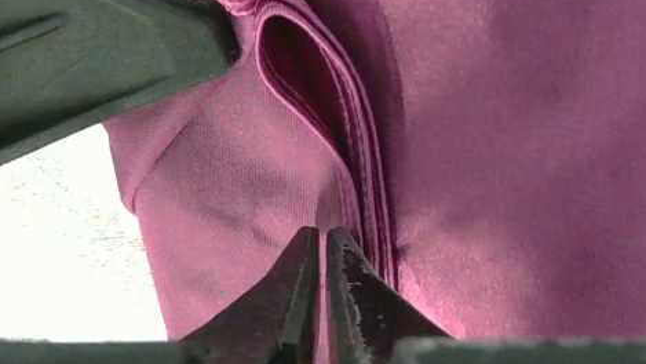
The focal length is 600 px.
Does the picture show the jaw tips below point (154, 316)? No.
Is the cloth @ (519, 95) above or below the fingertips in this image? The cloth @ (519, 95) appears above the fingertips in the image.
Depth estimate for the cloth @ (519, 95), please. Somewhere near 0.11 metres.
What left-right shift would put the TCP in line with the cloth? Something like 0.04 metres right.
